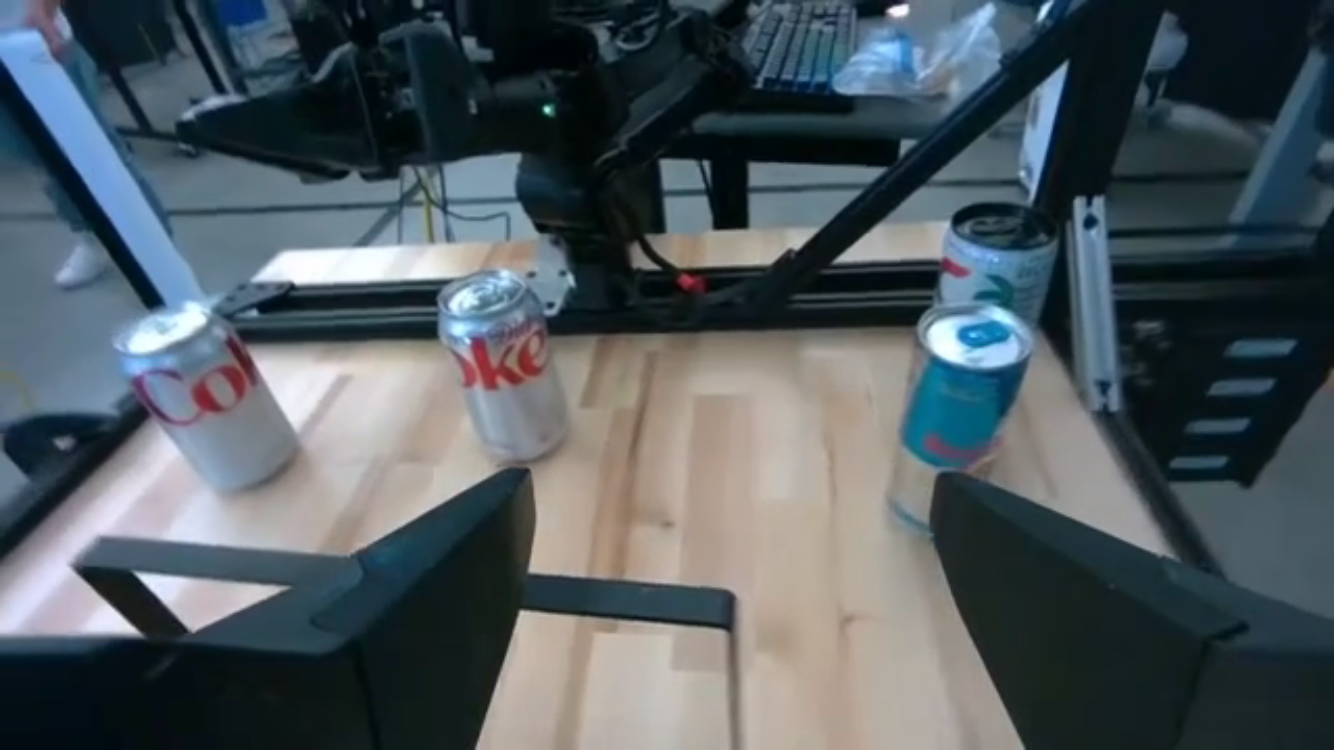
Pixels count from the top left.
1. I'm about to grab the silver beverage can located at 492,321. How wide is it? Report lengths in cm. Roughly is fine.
6 cm or so.
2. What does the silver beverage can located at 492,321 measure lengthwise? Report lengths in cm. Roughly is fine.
Somewhere around 13 cm.
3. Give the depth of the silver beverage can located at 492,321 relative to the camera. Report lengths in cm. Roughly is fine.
Maybe 40 cm.
